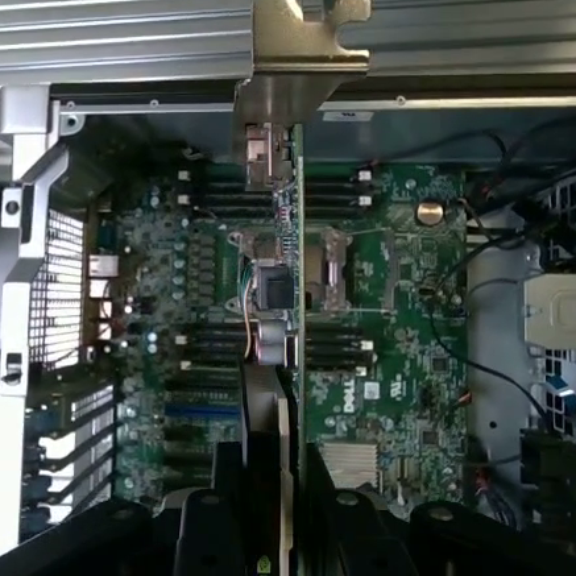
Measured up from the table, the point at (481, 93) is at 17.4 cm.
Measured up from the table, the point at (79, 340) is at 6.0 cm.
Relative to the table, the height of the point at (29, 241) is 15.6 cm.
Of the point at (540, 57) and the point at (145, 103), the point at (540, 57) is lower.
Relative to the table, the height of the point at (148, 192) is 2.0 cm.
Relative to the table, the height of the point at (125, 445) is 2.1 cm.
